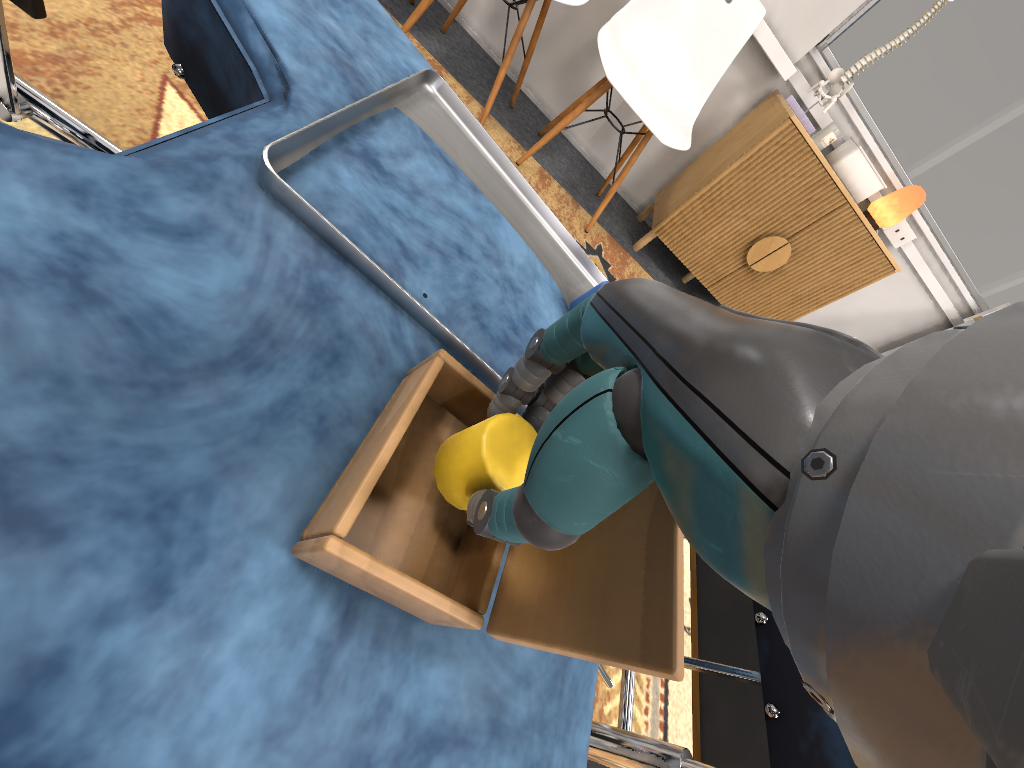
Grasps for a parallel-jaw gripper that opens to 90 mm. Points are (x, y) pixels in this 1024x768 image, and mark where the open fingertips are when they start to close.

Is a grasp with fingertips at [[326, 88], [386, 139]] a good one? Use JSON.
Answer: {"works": true}

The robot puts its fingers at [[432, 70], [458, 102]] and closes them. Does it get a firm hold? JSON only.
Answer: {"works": false, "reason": "misses"}

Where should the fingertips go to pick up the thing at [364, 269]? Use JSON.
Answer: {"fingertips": [[343, 96], [374, 128]]}

